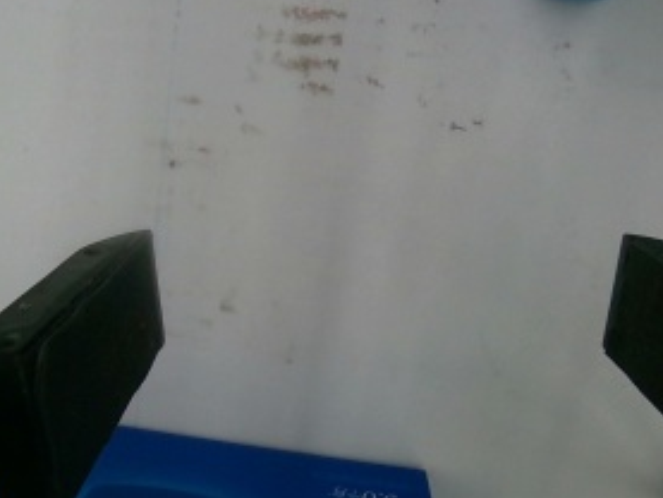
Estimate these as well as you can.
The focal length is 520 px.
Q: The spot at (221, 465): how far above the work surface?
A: 2.0 cm
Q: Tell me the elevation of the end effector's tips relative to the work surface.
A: 14.1 cm
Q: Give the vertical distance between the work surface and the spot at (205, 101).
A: 0.0 cm
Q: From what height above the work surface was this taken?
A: 25.2 cm
